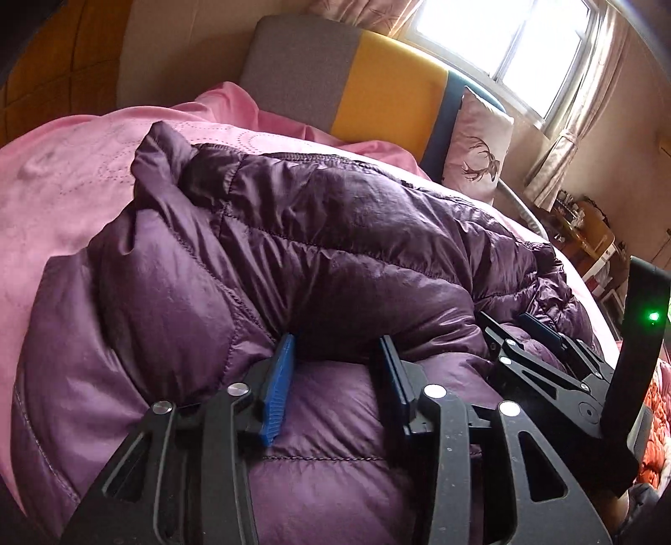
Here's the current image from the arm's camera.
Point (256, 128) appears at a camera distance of 727 mm.
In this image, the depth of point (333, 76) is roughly 723 mm.
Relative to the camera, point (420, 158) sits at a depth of 973 mm.
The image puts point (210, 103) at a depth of 514 mm.
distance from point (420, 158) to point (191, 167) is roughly 1073 mm
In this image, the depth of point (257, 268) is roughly 116 mm.
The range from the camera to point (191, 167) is 121 mm.
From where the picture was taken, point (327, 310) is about 124 mm away.
